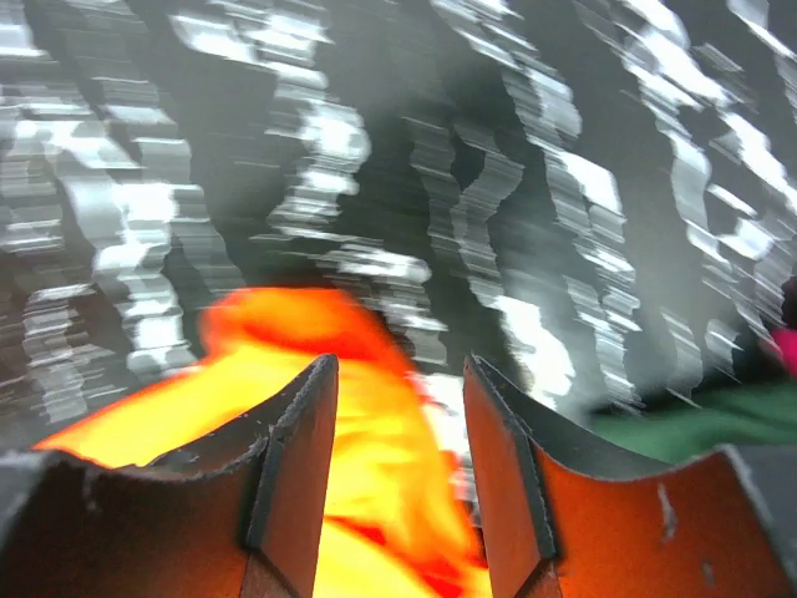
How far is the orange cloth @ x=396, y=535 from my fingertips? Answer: Around 13.8 cm to the orange cloth.
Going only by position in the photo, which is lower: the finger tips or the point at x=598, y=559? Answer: The point at x=598, y=559 is lower in the photo.
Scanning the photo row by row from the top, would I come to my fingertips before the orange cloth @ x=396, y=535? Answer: Yes.
